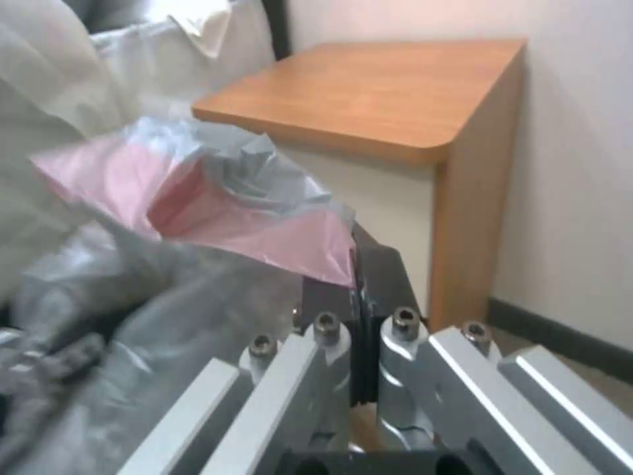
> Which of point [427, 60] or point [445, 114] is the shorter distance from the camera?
point [445, 114]
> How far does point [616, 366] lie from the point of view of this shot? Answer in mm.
~570 mm
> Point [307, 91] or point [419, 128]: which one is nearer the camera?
point [419, 128]
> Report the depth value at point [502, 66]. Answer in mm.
~407 mm
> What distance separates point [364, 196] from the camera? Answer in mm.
~360 mm
